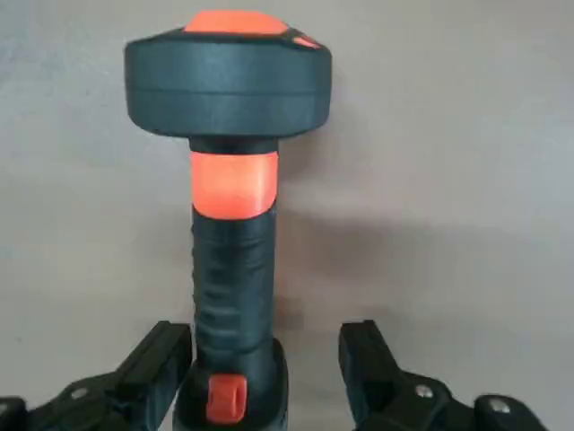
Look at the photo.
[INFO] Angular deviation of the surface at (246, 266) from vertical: 68°
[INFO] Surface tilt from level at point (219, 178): 11°
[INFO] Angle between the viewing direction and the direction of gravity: 6°
